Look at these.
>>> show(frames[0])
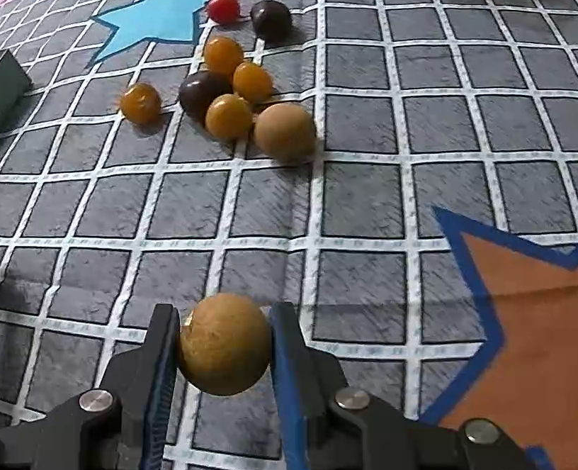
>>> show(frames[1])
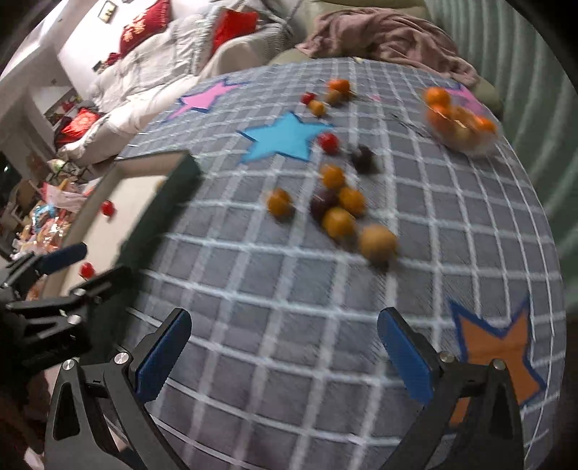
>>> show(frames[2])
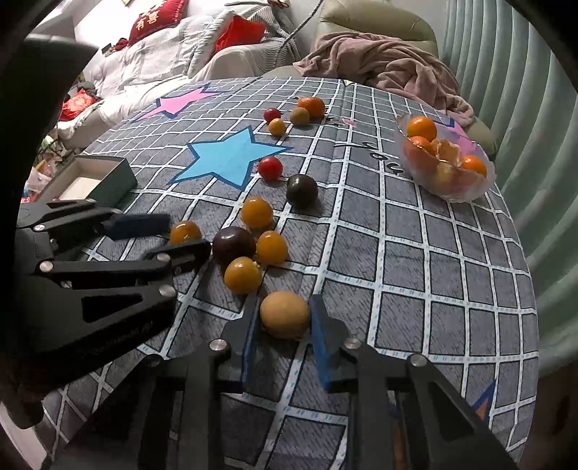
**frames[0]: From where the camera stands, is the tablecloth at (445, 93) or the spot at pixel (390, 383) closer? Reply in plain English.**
Comparing the tablecloth at (445, 93) with the spot at pixel (390, 383), the nearer to the camera is the spot at pixel (390, 383).

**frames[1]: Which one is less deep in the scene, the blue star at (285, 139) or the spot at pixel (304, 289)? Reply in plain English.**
Of the blue star at (285, 139) and the spot at pixel (304, 289), the camera is closer to the spot at pixel (304, 289).

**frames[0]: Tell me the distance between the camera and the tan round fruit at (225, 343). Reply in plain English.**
The distance from the camera to the tan round fruit at (225, 343) is 4.0 inches.

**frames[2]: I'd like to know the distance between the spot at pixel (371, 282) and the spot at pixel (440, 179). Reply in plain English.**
From the spot at pixel (371, 282) to the spot at pixel (440, 179) it is 4.9 inches.

